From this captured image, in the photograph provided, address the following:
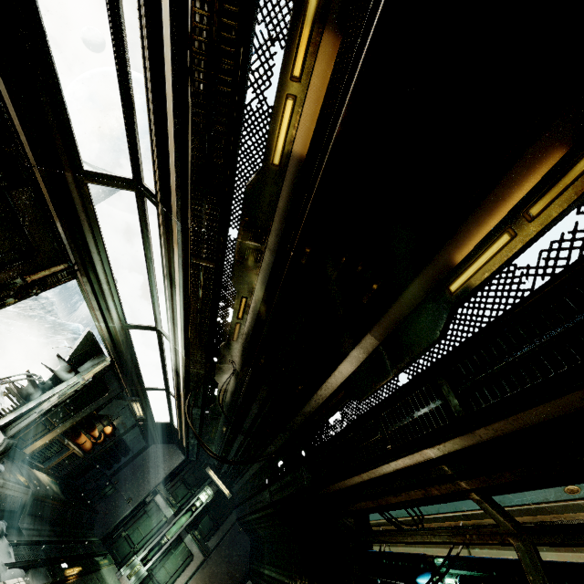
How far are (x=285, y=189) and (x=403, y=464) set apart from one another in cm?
312

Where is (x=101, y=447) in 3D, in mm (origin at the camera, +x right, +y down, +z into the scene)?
(-6887, 5632, 10570)

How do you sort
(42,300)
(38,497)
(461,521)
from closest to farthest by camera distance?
(461,521)
(38,497)
(42,300)

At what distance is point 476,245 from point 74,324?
89.0 feet

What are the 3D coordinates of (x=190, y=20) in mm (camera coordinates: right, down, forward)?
(-770, -2054, 2209)

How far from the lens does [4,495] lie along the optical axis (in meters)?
6.01

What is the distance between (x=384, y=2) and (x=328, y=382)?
4.12 m

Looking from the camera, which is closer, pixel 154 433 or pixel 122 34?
pixel 122 34

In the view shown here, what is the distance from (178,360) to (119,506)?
10.6 meters

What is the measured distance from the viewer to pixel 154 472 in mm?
13539

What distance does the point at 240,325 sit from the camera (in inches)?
206

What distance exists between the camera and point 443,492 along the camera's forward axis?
2.79 m

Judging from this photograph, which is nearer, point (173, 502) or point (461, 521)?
point (461, 521)

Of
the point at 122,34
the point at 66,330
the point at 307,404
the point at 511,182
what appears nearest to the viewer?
the point at 511,182

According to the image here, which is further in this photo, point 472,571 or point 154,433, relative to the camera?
point 154,433

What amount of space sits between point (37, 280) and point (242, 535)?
45.8ft

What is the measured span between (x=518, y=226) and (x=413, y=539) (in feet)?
12.4

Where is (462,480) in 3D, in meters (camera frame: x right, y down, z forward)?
(1.48, 1.64, 2.55)

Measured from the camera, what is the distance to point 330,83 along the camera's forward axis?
239 centimetres

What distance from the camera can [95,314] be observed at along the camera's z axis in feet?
19.7

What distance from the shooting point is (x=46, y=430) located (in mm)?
7348

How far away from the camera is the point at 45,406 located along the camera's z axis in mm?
6609

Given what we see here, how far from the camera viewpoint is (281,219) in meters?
3.41
